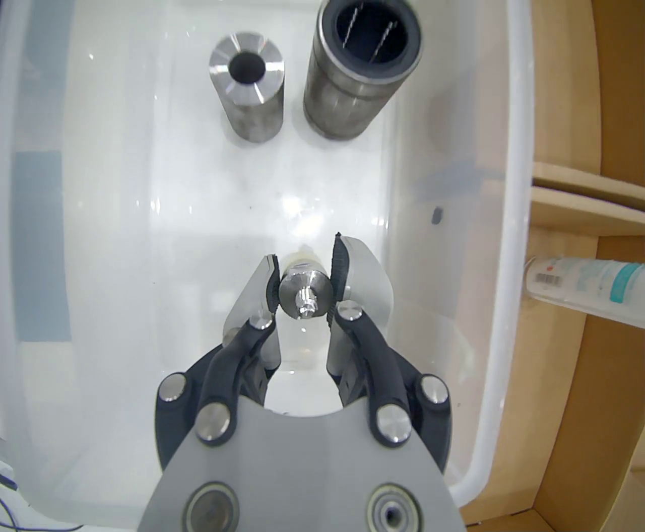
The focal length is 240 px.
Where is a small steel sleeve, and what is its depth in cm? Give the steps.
Position in the image: (248, 96)
Edge pixels: (220, 100), (284, 72)
Size in pixels = √((284 - 220)² + (100 - 72)²) = 70 px
Physical size ≈ 3.6 cm
Distance from the camera = focal length × physical size / size in pixels = 240 × 3.6 / 70 = 12.3 cm
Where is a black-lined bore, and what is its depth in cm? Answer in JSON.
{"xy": [360, 66], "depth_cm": 10.5}
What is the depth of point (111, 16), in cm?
14.5
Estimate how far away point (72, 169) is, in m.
0.154
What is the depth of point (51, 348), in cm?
16.3
